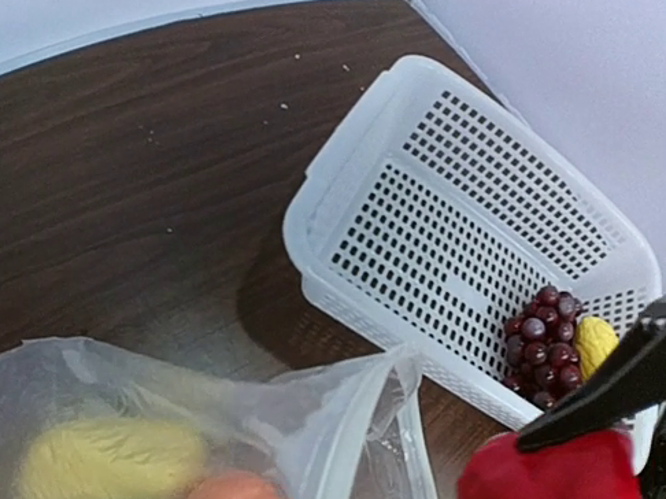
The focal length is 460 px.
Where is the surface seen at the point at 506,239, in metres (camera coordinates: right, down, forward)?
(0.184, -0.013, 0.469)

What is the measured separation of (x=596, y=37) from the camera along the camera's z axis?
19.98 inches

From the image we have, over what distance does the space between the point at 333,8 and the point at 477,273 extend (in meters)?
0.40

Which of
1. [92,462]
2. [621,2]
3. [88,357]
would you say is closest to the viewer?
[92,462]

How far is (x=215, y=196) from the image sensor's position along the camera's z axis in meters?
0.37

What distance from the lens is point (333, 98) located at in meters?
0.48

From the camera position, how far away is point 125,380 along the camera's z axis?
0.27 metres

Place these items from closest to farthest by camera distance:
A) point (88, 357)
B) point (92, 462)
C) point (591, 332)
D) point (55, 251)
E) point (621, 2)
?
point (92, 462), point (88, 357), point (55, 251), point (591, 332), point (621, 2)

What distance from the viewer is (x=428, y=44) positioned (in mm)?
606

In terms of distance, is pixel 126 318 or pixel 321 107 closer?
pixel 126 318

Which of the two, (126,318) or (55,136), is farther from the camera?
(55,136)

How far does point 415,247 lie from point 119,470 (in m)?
0.31

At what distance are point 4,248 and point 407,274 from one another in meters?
0.33

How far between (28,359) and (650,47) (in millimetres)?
723

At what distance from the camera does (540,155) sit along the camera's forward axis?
1.332ft

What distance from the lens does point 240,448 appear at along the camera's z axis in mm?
238

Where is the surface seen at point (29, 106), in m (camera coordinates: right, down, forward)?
(-0.275, -0.136, 0.346)

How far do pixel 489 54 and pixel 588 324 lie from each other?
45.0 centimetres

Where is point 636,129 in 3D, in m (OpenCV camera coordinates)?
(0.405, -0.167, 0.515)

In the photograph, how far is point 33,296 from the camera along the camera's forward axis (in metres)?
0.28

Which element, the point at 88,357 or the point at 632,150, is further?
the point at 632,150

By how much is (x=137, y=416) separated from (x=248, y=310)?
0.12 meters

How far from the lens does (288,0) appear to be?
0.54m
